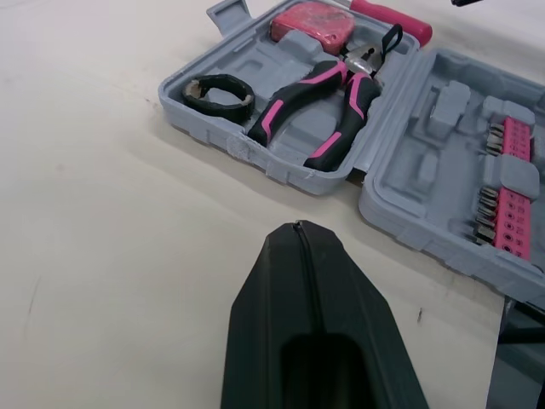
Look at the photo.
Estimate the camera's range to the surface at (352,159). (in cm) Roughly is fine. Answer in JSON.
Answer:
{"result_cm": 18}
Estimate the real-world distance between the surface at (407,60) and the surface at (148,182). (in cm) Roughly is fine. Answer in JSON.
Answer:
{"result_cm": 21}
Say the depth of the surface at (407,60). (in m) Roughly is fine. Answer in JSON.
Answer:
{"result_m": 0.25}
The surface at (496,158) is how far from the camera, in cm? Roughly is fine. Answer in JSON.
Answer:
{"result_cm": 20}
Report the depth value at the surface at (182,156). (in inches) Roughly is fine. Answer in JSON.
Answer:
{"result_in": 7}
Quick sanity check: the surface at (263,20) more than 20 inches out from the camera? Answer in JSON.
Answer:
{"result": false}
